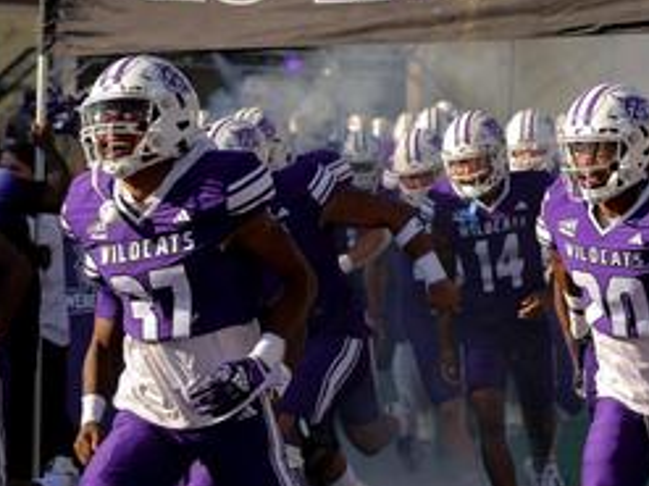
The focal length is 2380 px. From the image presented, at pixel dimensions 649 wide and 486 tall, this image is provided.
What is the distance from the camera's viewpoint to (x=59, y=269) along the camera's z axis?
10.3 meters

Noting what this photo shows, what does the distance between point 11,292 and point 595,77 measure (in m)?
15.9

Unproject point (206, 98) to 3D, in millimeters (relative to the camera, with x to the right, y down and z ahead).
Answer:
(-1116, -1366, 22531)

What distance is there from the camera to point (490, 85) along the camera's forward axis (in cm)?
2427

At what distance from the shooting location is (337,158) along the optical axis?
357 inches

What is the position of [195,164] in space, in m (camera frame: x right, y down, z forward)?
(-0.37, -0.22, 6.77)

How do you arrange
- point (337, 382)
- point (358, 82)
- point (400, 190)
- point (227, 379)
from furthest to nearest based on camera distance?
point (358, 82) → point (400, 190) → point (337, 382) → point (227, 379)

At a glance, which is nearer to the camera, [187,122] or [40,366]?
[187,122]

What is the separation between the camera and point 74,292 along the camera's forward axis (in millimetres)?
10657

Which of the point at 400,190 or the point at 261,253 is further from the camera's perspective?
the point at 400,190

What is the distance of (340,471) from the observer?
28.9 feet

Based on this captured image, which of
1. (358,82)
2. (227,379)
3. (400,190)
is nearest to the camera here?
(227,379)

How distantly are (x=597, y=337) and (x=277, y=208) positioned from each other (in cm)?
199

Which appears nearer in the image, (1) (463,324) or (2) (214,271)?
(2) (214,271)

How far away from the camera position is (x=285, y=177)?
29.5 ft

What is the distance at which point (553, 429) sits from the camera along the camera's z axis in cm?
1087

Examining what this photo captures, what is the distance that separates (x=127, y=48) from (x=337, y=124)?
1013 cm

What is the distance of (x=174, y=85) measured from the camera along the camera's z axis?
681 cm

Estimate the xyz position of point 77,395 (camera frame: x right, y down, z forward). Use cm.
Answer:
(-112, 69, 1087)

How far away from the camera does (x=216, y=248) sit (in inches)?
263

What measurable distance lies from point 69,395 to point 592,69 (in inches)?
522

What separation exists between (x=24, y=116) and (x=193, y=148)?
7.13 m

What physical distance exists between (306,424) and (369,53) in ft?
45.2
